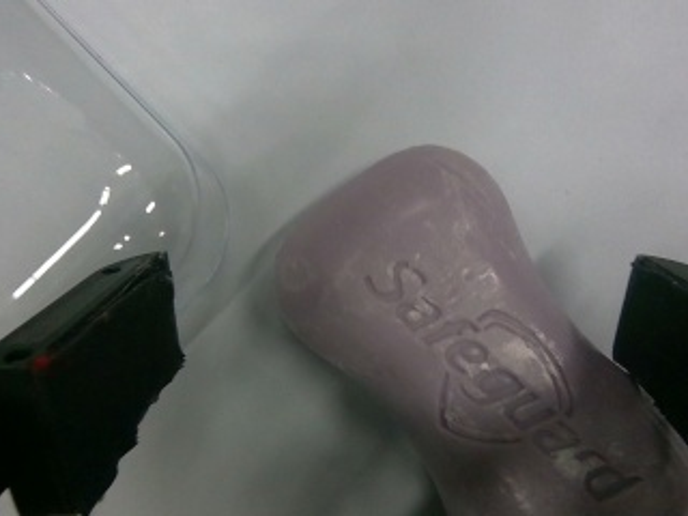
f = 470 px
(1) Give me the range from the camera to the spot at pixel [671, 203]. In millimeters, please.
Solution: 114
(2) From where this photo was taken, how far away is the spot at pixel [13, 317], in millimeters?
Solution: 118
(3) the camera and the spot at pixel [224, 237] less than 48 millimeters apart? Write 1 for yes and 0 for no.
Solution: 0
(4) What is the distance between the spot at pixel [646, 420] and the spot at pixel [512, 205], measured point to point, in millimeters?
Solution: 57
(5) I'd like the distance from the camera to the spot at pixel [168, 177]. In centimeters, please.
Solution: 12.0
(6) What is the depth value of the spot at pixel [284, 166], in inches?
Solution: 4.7
